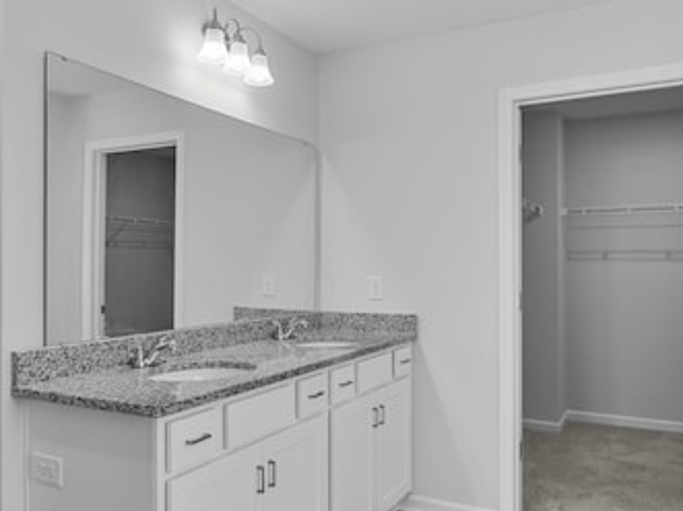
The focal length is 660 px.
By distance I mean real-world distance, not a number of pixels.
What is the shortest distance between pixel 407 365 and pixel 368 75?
1548mm

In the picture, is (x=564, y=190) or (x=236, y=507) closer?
(x=236, y=507)

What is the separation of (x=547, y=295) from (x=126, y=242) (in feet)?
11.6

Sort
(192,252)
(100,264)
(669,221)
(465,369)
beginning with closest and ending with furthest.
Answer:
(100,264), (192,252), (465,369), (669,221)

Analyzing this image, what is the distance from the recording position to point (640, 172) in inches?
198

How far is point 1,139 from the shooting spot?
6.13ft

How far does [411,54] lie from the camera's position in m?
3.41

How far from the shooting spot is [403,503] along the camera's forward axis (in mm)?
3367

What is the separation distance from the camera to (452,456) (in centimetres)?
328

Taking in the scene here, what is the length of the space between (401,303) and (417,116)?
38.2 inches

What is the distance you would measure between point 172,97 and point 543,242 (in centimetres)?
338

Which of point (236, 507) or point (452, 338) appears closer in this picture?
point (236, 507)

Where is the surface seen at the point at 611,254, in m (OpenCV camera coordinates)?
(2.08, -0.01, 5.15)

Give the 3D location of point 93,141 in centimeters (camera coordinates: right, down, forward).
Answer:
(-84, -39, 220)

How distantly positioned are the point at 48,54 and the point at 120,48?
1.11ft

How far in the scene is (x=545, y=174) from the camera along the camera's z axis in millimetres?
5050

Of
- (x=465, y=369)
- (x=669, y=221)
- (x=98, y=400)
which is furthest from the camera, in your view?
(x=669, y=221)

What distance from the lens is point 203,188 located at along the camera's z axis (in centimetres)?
280

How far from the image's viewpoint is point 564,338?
5.21 metres

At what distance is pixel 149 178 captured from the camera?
2.50 m

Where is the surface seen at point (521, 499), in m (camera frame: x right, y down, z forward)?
(0.90, 1.24, 3.36)

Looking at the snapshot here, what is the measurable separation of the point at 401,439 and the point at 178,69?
199 cm

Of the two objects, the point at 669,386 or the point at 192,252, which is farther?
the point at 669,386
